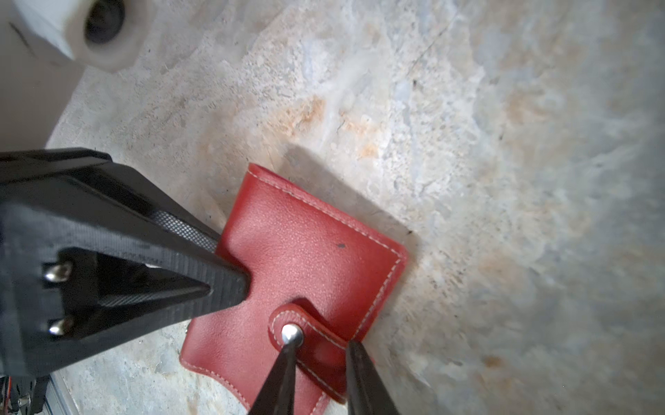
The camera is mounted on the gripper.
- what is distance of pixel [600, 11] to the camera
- 2.7 in.
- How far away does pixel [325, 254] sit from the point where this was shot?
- 3.7 in.
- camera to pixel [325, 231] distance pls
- 3.7 in.
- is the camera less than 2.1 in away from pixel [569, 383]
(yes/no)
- No.
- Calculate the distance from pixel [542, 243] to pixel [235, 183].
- 5.5 in.
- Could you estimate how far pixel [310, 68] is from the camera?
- 4.5 in.
